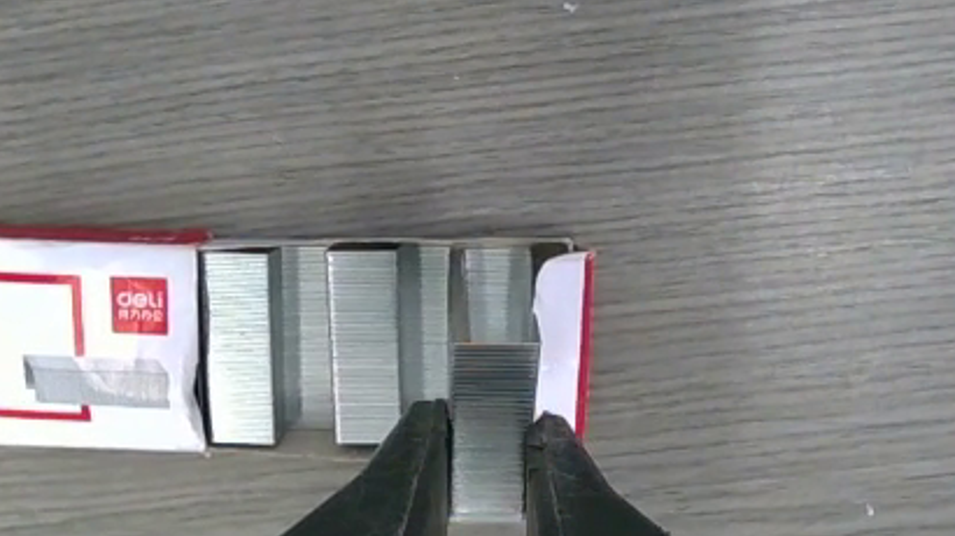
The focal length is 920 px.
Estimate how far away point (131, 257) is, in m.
0.156
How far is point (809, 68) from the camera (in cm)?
15.8
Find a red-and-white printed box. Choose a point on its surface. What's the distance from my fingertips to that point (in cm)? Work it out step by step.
Where the fingertips would meet: at (487, 435), depth ≈ 14.9 cm
Red-and-white printed box: at (12, 336), depth ≈ 15.9 cm
Ahead = object depth - fingertip depth = 15.9 - 14.9 = 1.0 cm
Right of the fingertips ≈ -8.3 cm
Down from the fingertips ≈ -1.6 cm
Straight-line distance = √(ahead² + right² + down²) = √(1.0² + (-8.3)² + (-1.6)²) = 8.5 cm
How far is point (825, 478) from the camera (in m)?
0.176
